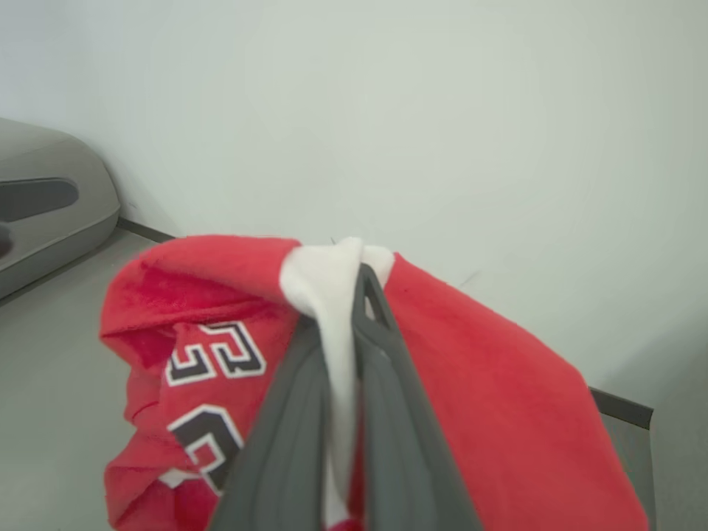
From the camera's viewpoint, the farther of the spot at (x=60, y=89) and the spot at (x=672, y=303) is the spot at (x=60, y=89).
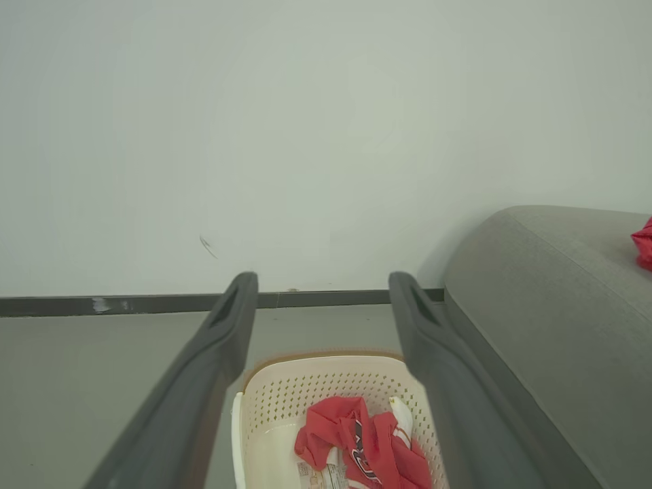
From the camera's viewpoint, the farther of the spot at (x=181, y=110) and the spot at (x=311, y=320) is the spot at (x=311, y=320).
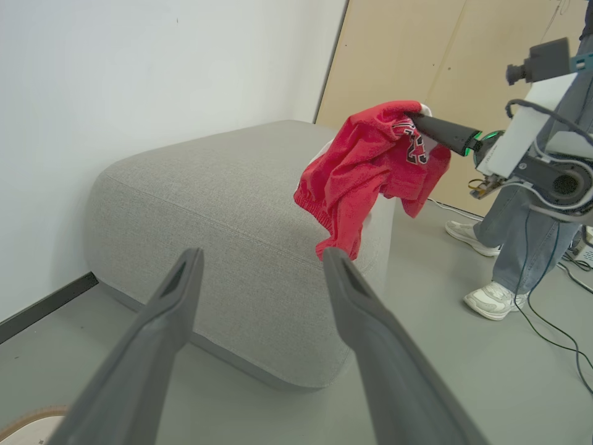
From the camera's viewpoint, the farther of the spot at (x=163, y=319) and the spot at (x=531, y=254) is the spot at (x=531, y=254).
